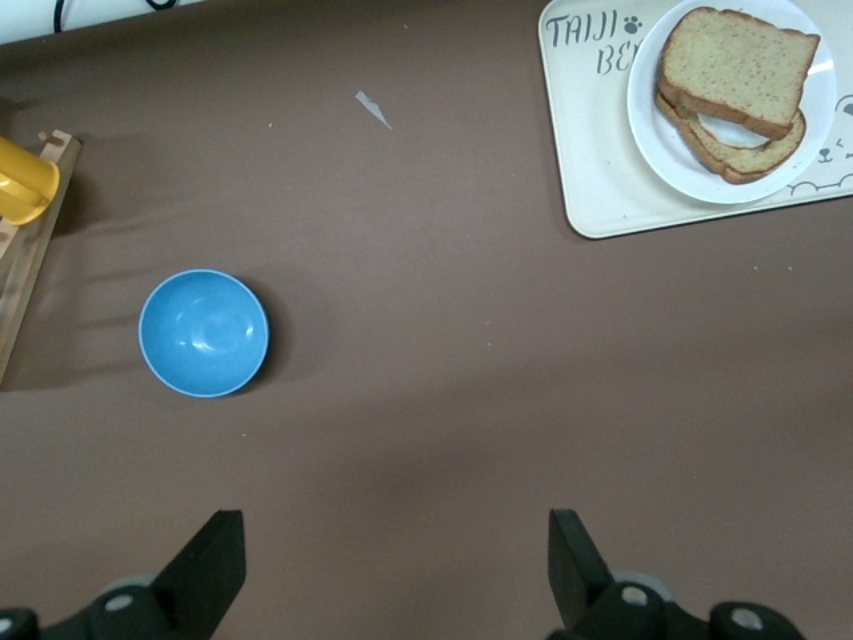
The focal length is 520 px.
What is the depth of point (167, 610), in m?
0.110
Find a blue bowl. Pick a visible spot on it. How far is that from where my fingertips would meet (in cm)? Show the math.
Where the fingertips would meet: at (398, 521), depth ≈ 16.4 cm
Blue bowl: at (204, 334), depth ≈ 57.8 cm
Forward = object depth − fingertip depth = 57.8 − 16.4 = 41.4 cm
Right of the fingertips ≈ -24.4 cm
Down from the fingertips ≈ -5.3 cm
Distance = √(forward² + right² + down²) = √(41.4² + (-24.4)² + (-5.3)²) = 48.3 cm
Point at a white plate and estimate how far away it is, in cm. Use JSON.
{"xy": [648, 132], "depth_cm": 56.5}
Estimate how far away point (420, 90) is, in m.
0.573
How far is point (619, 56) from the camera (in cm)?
57.4
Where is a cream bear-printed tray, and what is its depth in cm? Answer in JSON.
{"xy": [600, 186], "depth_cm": 58.1}
